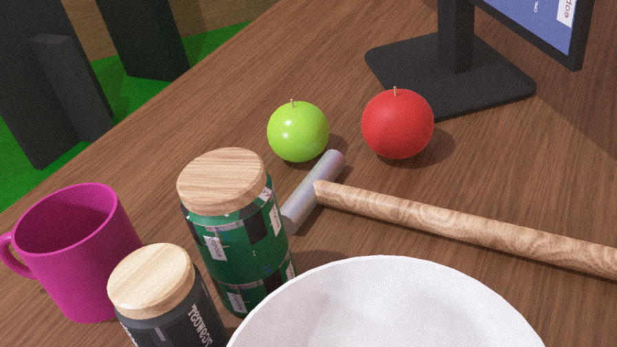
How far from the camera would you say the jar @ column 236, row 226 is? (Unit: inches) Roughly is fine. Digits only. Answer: 14
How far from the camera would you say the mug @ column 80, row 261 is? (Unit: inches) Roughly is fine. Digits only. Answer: 16
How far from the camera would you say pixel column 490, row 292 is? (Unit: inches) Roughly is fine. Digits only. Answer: 13
